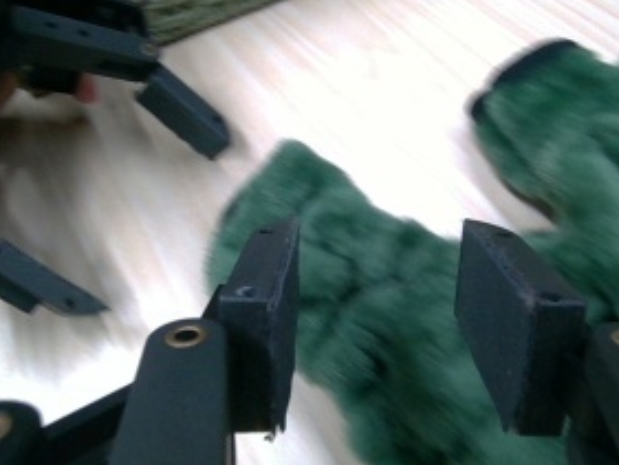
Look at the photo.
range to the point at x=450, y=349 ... 12.3 cm
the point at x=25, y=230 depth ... 20.9 cm
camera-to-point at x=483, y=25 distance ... 25.1 cm
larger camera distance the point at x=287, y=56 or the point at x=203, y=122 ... The point at x=287, y=56
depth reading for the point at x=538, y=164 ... 15.7 cm
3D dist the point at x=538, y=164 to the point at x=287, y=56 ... 14.8 cm
